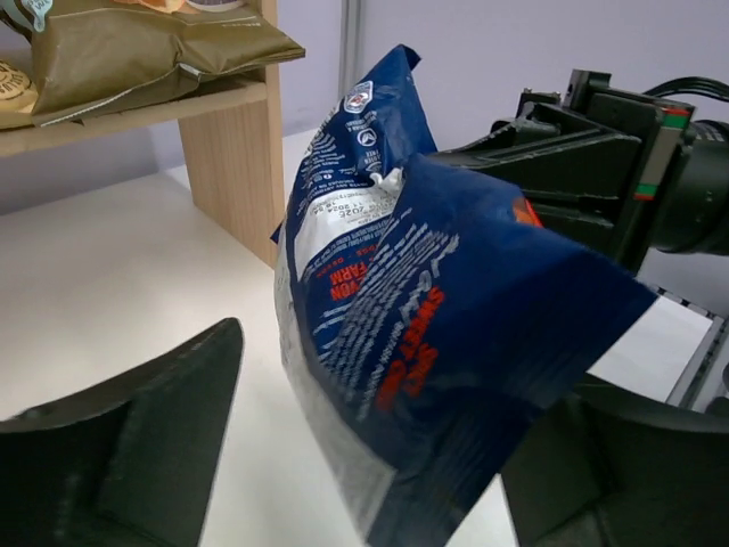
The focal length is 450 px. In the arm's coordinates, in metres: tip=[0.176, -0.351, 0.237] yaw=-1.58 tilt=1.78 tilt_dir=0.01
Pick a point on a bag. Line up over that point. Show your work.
Bag: pixel (441, 318)
Spot straight below the gripper: (360, 335)
Error right in the image ≈ 0.014 m
Error up in the image ≈ -0.039 m (measured parallel to the ground, though from here the point appears above the landing spot)
Image right, in the arm's axes = (cos(yaw), sin(yaw)) = (cos(-1.58), sin(-1.58)) = (-0.009, -1.000)
Image up, in the arm's axes = (-sin(yaw), cos(yaw)) = (1.000, -0.009)
Move = error right * image right + error up * image up = 0.014 * (-0.009, -1.000) + (-0.039) * (1.000, -0.009) = (-0.039, -0.014) m
Target = tip + move = (0.176, -0.351) + (-0.039, -0.014) = (0.137, -0.365) m
Distance to move = sqrt((-0.039)^2 + (-0.014)^2) = 0.041 m
Lined up before moving (within 0.02 m)? 0.041 >= 0.02, so no
